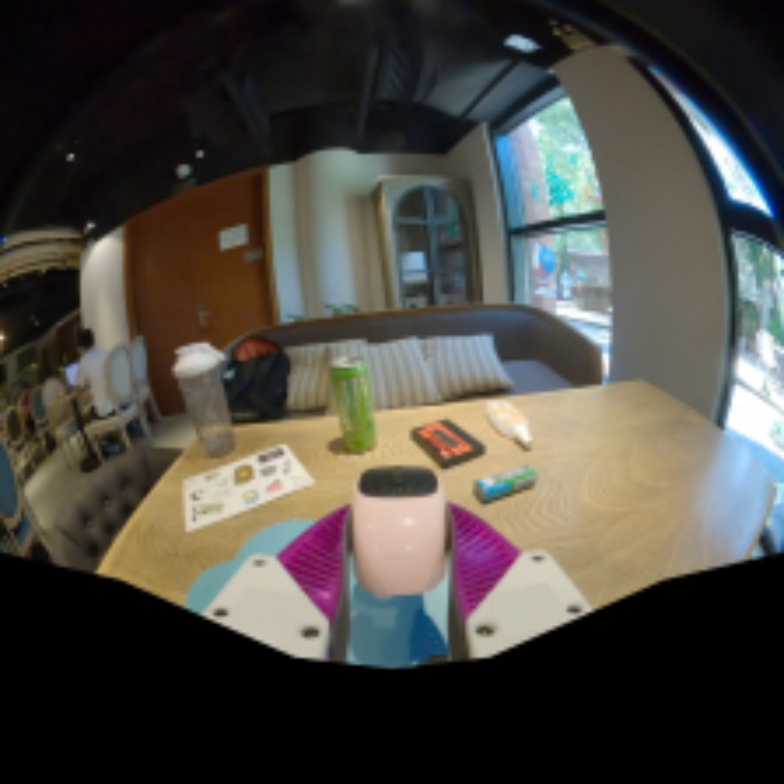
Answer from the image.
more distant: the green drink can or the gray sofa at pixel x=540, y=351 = gray sofa
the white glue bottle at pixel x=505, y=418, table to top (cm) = 2.4
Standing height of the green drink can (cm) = 14.8
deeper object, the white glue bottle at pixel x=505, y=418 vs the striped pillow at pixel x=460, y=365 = striped pillow
